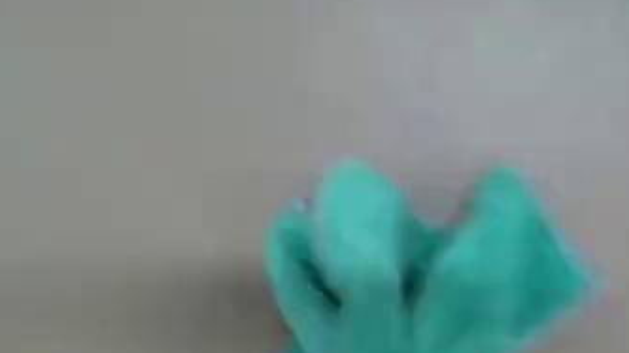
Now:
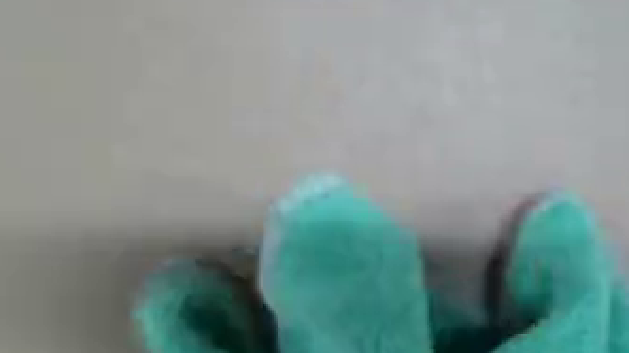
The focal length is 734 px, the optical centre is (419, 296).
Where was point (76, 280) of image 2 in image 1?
[244, 210]
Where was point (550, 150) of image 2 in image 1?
[508, 134]
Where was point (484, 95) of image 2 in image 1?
[469, 104]
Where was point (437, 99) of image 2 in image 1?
[443, 107]
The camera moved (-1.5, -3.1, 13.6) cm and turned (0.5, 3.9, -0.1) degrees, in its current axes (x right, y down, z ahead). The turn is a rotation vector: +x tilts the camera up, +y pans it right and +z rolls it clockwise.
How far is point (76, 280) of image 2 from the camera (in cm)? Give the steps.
Same point in image 1: (244, 210)
Lens distortion: small
With the camera's turn undone = (244, 210) rotated by (-0.5, -3.9, 0.1) degrees = (191, 215)
Disparity in x = 191 - 76 = 115 px
Pixels from centre = 191 - 419 = -228 px
Depth = (focal length * move right - pixels from centre * move ahead) / disparity = (734 * (-1.5) - (-228) * 13.6) / 115 = (-1101 - (-3100.8)) / 115 = 1999.8 / 115 = 17.4 cm
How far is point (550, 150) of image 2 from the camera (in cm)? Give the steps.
Same point in image 1: (508, 134)
Lens distortion: small
With the camera's turn undone = (508, 134) rotated by (-0.5, -3.9, 0.1) degrees = (458, 142)
Disparity in x = 458 - 550 = -92 px
Pixels from centre = 458 - 419 = 39 px
Depth = (focal length * move right - pixels from centre * move ahead) / disparity = (734 * (-1.5) - 39 * 13.6) / (-92) = (-1101 - 530.4) / (-92) = -1631.4 / (-92) = 17.7 cm
